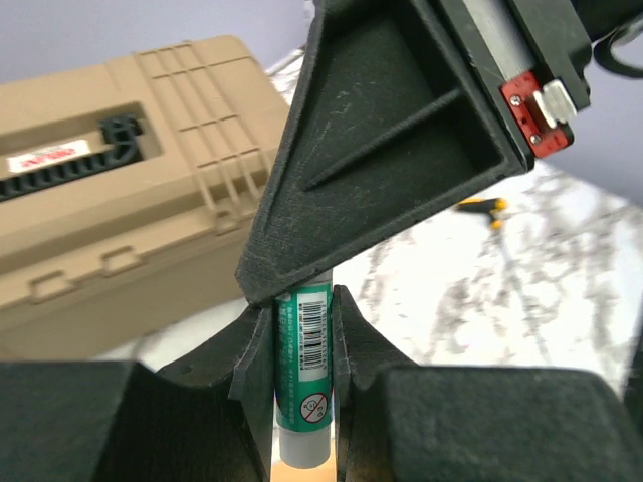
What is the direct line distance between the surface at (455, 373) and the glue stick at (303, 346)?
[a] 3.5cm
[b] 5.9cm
b
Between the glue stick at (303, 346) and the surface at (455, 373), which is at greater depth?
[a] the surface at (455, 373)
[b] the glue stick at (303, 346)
b
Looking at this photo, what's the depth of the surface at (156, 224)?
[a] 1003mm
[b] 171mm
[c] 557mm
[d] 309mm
d
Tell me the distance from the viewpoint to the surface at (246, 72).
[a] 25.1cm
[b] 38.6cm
b
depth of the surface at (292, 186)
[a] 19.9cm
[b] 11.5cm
b
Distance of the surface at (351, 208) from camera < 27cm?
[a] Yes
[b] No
a
